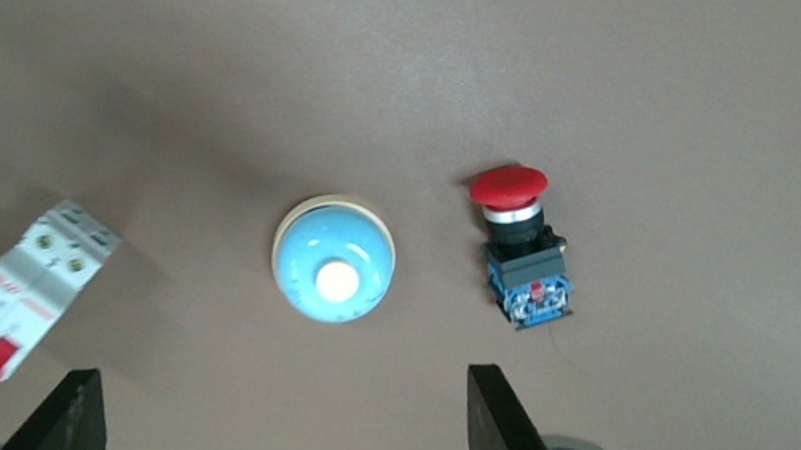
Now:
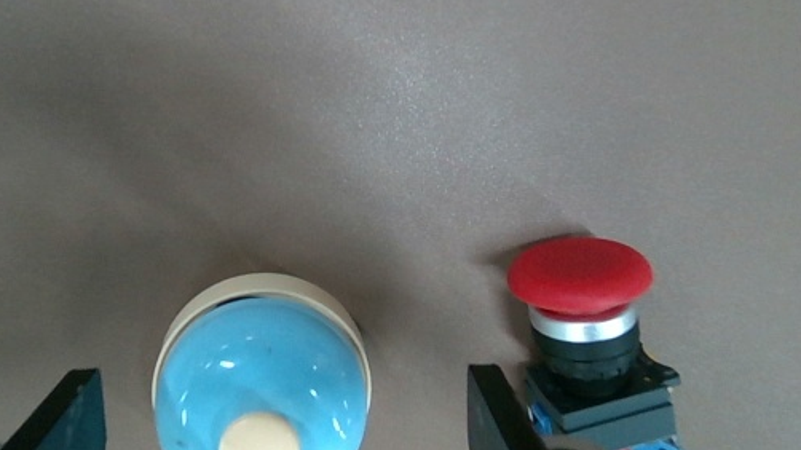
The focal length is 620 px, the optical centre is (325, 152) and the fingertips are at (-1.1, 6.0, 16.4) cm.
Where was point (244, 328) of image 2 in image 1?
[324, 223]
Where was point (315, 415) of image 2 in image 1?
[365, 264]
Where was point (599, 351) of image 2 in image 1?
[519, 227]
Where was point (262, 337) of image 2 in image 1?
[334, 227]
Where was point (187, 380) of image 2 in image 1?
[296, 250]
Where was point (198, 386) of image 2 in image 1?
[302, 252]
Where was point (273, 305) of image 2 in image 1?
[338, 211]
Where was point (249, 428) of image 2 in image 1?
[332, 269]
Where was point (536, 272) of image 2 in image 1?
[485, 186]
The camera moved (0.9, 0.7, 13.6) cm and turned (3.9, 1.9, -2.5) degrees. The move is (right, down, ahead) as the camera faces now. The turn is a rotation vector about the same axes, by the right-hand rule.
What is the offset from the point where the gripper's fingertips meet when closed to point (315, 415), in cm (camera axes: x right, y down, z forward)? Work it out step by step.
Same point in image 1: (365, 264)
Lens distortion: small
Without the rotation = (365, 264) rotated by (-3.9, -1.9, 2.5) degrees = (339, 309)
Parallax in y = 309 − 415 = -106 px
Pixels from centre = 309 − 152 = 157 px
Depth = (focal length × move down − pixels from centre × move ahead) ÷ parallax = (620 × 0.7 − 157 × 13.6) ÷ (-106) = (434 − 2135.2) ÷ (-106) = -1701.2 ÷ (-106) = 16.0 cm
Right of the camera = (x − centre x) × depth ÷ focal length = (315 − 325) × 16.0 ÷ 620 = -0.3 cm
Down from the camera = (y − centre y) × depth ÷ focal length = (415 − 152) × 16.0 ÷ 620 = 6.8 cm
Offset = (right, down, depth) − fingertips = (-0.3, 6.8, 16.0) − (-1.1, 6.0, 16.4) = (0.8, 0.8, -0.4) cm
Between the fingers? yes
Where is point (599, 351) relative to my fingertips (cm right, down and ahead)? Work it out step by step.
Same point in image 1: (519, 227)
Lens distortion: small
Without the rotation = (519, 227) rotated by (-3.9, -1.9, 2.5) degrees = (494, 277)
Parallax in x = 494 − 599 = -105 px
Pixels from centre = 494 − 325 = 169 px
Depth = (focal length × move right − pixels from centre × move ahead) ÷ parallax = (620 × 0.9 − 169 × 13.6) ÷ (-105) = (558 − 2298.4) ÷ (-105) = -1740.4 ÷ (-105) = 16.6 cm
Right of the camera = (x − centre x) × depth ÷ focal length = (599 − 325) × 16.6 ÷ 620 = 7.3 cm
Down from the camera = (y − centre y) × depth ÷ focal length = (351 − 152) × 16.6 ÷ 620 = 5.3 cm
Offset = (right, down, depth) − fingertips = (7.3, 5.3, 16.6) − (-1.1, 6.0, 16.4) = (8.4, -0.7, 0.2) cm
Between the fingers? no
